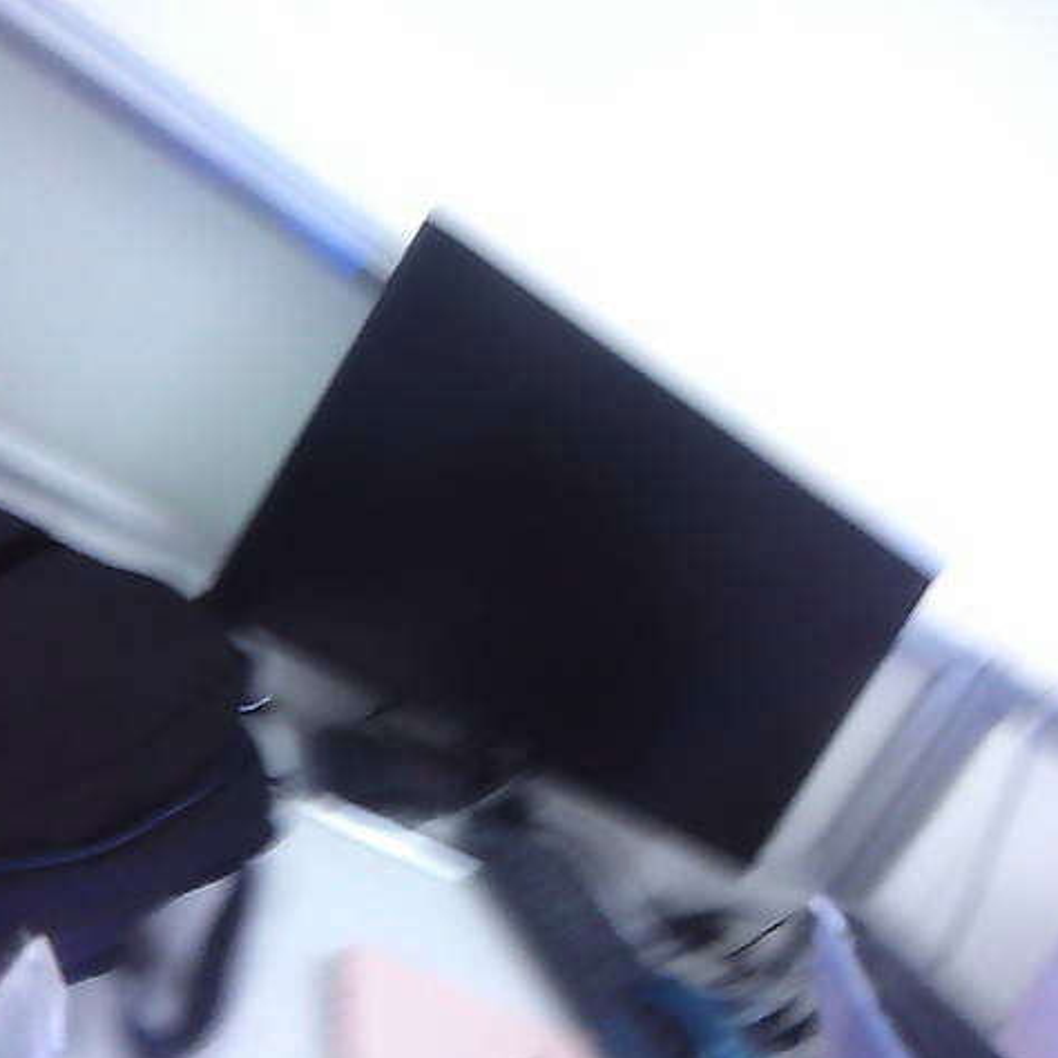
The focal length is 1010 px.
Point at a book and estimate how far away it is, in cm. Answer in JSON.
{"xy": [431, 1016], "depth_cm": 53.1}
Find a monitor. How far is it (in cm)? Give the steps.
Location: (552, 556)
Opposite edges: (479, 735), (680, 397)
Span in the image = √((680 - 479)² + (735 - 397)²) = 393 px
True span ≈ 30.8 cm
Distance = focal length · true span / span in the image = 1010 · 30.8 / 393 = 79.2 cm
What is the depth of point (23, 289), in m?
0.743
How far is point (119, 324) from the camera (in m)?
0.764
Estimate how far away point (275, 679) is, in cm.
82.3
